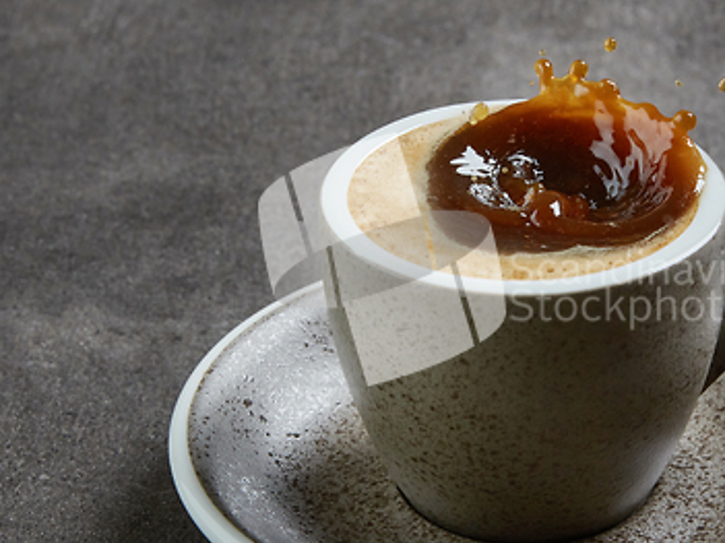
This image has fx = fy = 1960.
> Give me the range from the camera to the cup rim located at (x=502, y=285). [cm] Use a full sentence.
Relative to the camera, the cup rim located at (x=502, y=285) sits at a depth of 29.2 cm.
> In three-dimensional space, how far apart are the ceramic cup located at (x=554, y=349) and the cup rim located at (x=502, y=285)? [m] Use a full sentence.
The distance separating the ceramic cup located at (x=554, y=349) and the cup rim located at (x=502, y=285) is roughly 0.013 m.
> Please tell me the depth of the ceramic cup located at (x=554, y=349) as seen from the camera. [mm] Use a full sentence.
The ceramic cup located at (x=554, y=349) sits 296 mm from the camera.
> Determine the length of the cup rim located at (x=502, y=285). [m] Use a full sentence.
At full length, the cup rim located at (x=502, y=285) measures close to 0.062 m.
